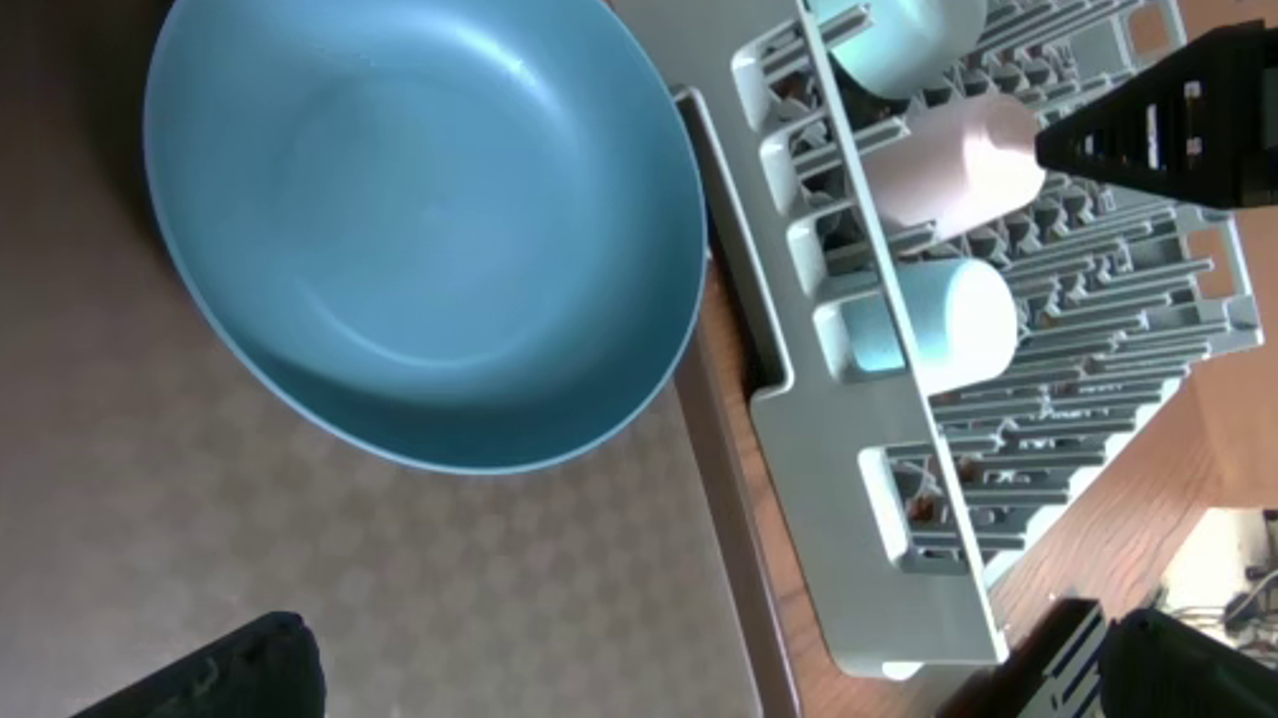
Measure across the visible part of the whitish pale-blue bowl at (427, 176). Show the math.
Physical size ≈ 19.8 cm
Opposite edges: (153, 189), (701, 189)
Apparent size = 701 − 153 = 548 px
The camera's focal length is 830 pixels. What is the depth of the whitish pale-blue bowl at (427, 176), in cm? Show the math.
Distance = focal length × physical size / apparent size = 830 × 19.8 / 548 = 30.0 cm
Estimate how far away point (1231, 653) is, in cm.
7.7
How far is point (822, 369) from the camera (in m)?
0.385
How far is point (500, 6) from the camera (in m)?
0.325
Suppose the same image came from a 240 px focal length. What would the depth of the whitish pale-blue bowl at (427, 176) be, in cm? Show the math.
Distance = focal length × physical size / apparent size = 240 × 19.8 / 548 = 8.7 cm
